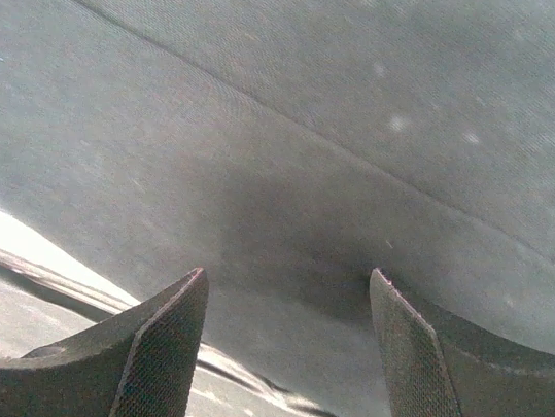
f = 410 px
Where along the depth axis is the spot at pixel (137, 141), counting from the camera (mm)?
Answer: 160 millimetres
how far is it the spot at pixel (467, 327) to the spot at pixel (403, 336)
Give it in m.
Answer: 0.021 metres
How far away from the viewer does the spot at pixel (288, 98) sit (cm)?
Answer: 13.5 centimetres
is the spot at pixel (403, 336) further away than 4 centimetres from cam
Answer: yes
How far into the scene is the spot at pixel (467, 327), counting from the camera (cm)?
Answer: 8.8 centimetres
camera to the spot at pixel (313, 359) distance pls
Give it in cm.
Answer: 17.7 centimetres
